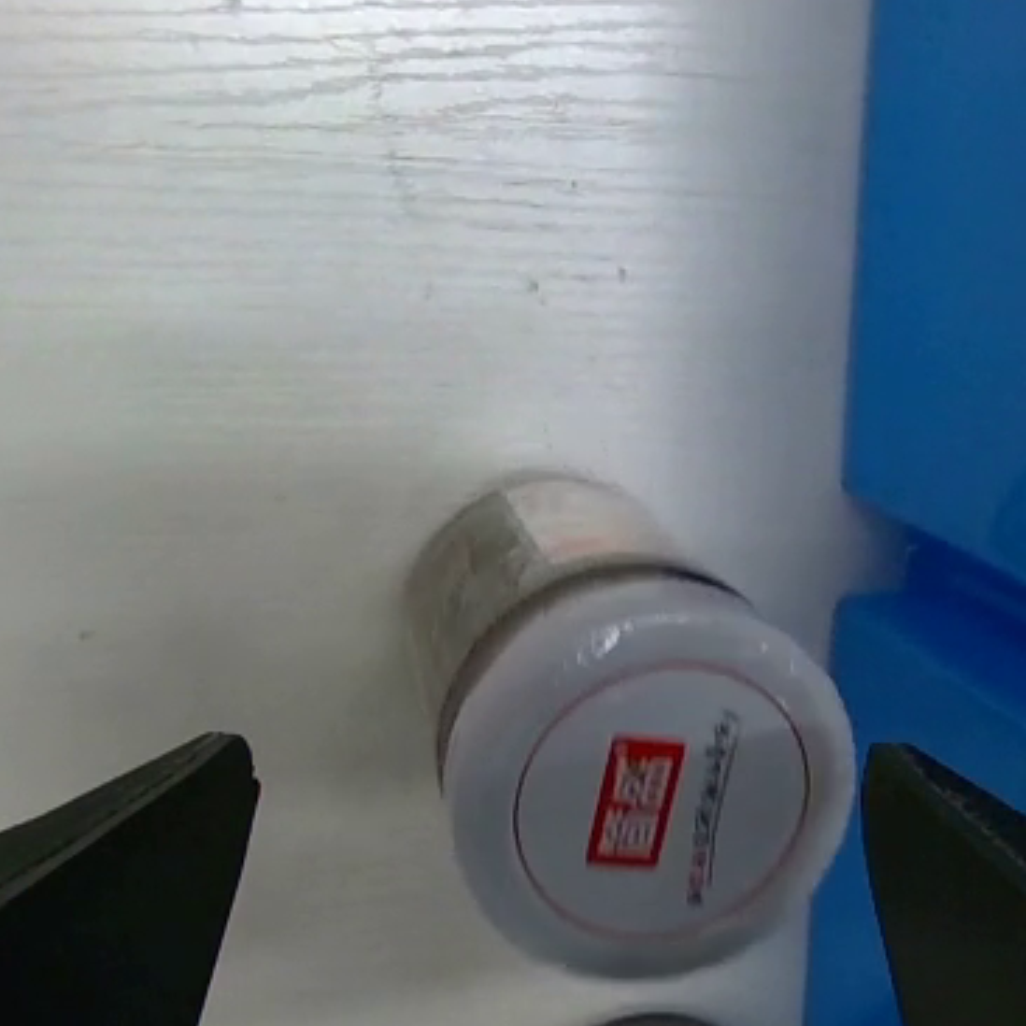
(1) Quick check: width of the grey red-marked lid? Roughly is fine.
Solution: approximately 6 centimetres
